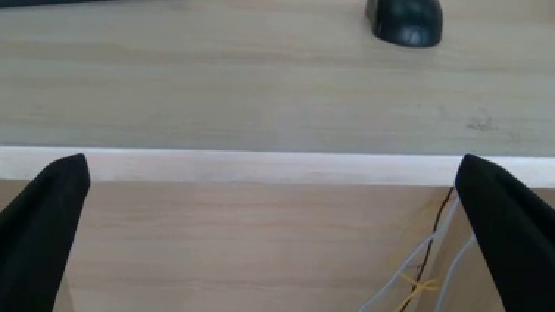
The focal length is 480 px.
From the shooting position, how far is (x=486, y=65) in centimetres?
33.8

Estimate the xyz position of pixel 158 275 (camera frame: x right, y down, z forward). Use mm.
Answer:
(-233, 234, 907)

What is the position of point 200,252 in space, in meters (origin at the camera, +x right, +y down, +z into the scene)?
(-0.145, 0.182, 0.886)

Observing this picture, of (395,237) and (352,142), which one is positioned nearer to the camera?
(352,142)

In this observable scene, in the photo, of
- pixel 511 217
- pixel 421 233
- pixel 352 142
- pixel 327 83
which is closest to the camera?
pixel 511 217

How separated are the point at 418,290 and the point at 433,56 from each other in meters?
0.757

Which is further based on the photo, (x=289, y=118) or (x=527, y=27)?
(x=527, y=27)

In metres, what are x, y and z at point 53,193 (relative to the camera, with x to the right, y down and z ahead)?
(-0.051, 0.009, 0.106)

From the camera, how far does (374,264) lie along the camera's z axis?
946mm

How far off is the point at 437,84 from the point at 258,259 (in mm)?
671

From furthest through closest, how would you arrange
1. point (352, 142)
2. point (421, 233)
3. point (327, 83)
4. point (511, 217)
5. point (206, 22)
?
point (421, 233)
point (206, 22)
point (327, 83)
point (352, 142)
point (511, 217)

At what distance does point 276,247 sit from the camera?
901 mm

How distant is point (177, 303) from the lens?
95.4 cm

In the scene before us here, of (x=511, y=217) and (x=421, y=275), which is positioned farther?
(x=421, y=275)

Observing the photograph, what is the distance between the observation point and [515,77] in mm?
322

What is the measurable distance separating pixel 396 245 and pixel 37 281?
0.889 metres

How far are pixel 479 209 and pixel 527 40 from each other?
32.0 cm

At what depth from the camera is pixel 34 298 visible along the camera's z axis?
0.296 ft

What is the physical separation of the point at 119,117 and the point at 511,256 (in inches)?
6.95

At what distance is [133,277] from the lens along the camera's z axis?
902 mm

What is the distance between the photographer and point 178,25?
0.362m

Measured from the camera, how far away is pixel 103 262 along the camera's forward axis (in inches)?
34.24

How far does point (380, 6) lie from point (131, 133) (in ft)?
0.805
